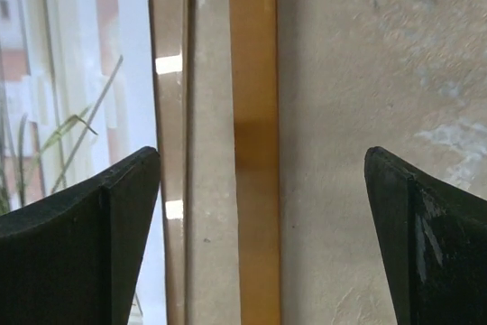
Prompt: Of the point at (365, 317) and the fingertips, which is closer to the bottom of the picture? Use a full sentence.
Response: The point at (365, 317) is closer to the bottom edge than the fingertips.

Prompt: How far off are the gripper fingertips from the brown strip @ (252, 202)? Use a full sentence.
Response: Measured from the fingertips, the brown strip @ (252, 202) is 4.0 cm away.

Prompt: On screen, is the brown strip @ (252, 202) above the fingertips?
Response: No.

